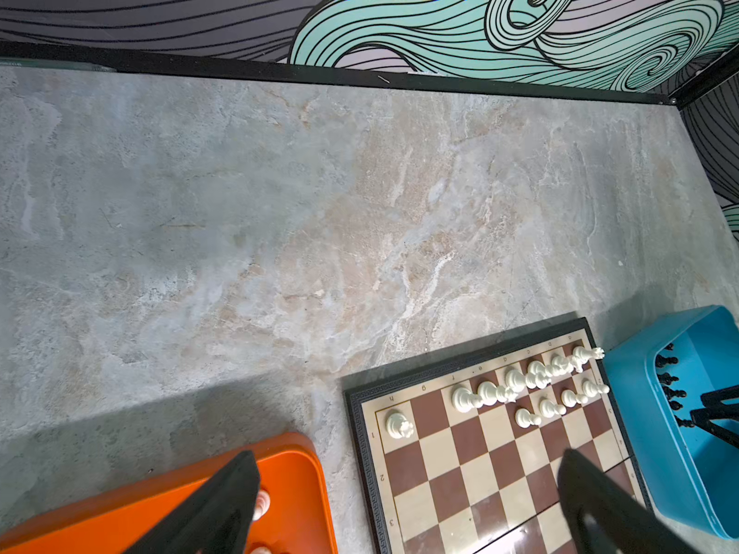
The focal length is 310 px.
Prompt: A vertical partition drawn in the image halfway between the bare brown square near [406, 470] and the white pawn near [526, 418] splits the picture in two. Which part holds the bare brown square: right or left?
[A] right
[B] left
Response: B

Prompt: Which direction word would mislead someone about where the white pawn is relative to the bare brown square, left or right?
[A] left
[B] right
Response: A

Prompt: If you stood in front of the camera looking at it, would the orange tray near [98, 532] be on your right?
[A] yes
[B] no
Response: A

